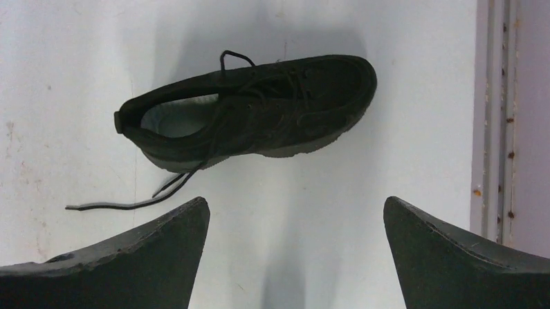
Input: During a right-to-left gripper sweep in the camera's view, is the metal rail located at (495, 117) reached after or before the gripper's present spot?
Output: before
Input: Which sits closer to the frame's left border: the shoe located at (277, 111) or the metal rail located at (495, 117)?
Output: the shoe
